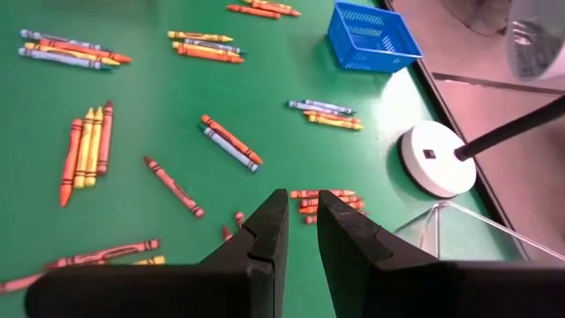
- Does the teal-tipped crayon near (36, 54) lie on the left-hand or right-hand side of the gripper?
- left
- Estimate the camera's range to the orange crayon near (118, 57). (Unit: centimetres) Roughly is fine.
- 35 centimetres
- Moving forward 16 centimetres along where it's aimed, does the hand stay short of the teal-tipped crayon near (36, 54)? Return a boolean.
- true
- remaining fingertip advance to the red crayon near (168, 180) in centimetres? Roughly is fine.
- 18 centimetres
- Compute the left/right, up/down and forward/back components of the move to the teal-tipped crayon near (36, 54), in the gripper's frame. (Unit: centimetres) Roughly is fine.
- 28 centimetres left, 5 centimetres up, 24 centimetres forward
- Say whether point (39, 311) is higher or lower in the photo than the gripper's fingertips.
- lower
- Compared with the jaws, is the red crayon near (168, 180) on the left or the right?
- left
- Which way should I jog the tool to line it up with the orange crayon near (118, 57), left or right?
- left
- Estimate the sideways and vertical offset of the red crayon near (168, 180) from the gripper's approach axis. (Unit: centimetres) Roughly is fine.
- 13 centimetres left, 7 centimetres down
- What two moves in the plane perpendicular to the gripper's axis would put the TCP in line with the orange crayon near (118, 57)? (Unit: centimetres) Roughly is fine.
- 21 centimetres left, 5 centimetres up
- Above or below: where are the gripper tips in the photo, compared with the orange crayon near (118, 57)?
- below
